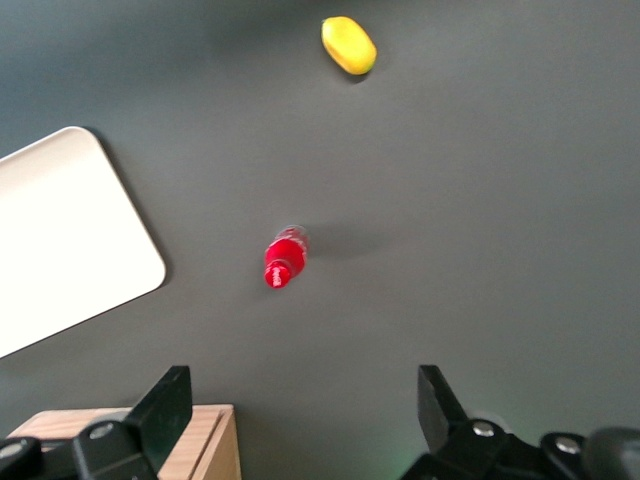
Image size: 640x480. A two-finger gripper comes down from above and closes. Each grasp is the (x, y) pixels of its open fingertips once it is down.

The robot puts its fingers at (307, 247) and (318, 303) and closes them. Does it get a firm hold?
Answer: No

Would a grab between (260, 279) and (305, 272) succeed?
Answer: Yes

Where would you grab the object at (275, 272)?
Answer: [[274, 240], [292, 293]]

